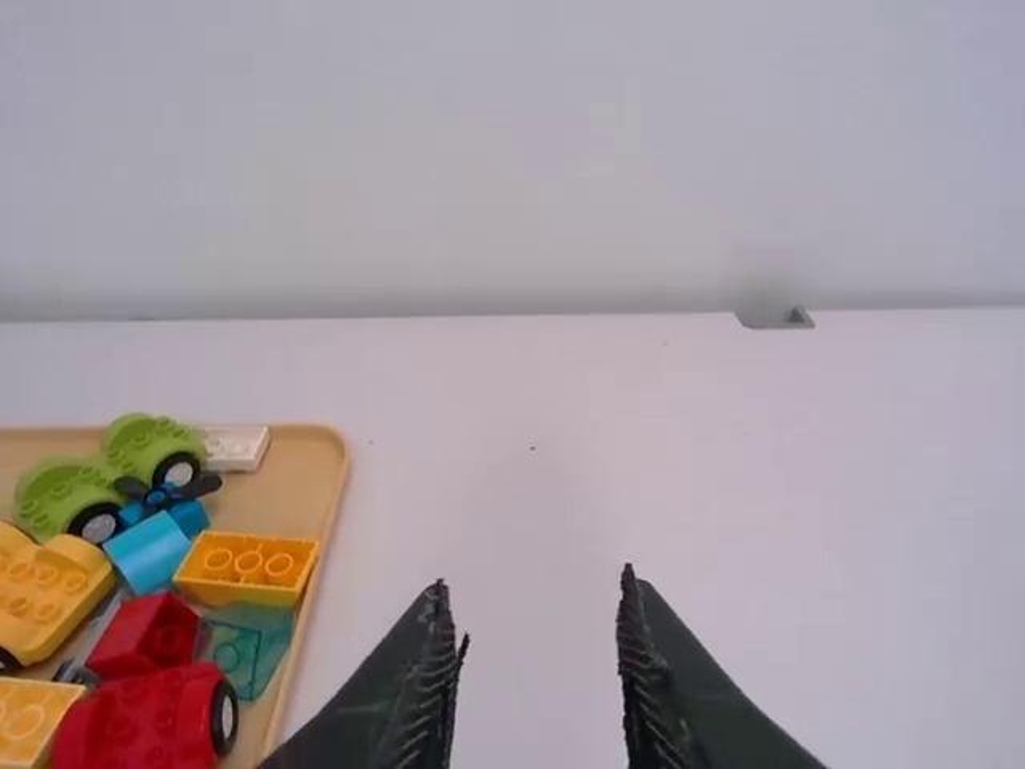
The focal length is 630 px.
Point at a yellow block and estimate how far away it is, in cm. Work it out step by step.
Pixel: (226, 567)
Edges: (181, 565), (308, 576)
Size in the image = √((308 − 181)² + (576 − 565)²) = 127 px
Actual size ≈ 6.5 cm
Distance = focal length × actual size ÷ size in the image = 630 × 6.5 ÷ 127 = 32.2 cm
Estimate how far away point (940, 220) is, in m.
0.562
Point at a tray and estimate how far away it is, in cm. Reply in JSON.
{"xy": [290, 497], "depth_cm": 37.9}
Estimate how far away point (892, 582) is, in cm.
33.6
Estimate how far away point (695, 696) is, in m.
0.068
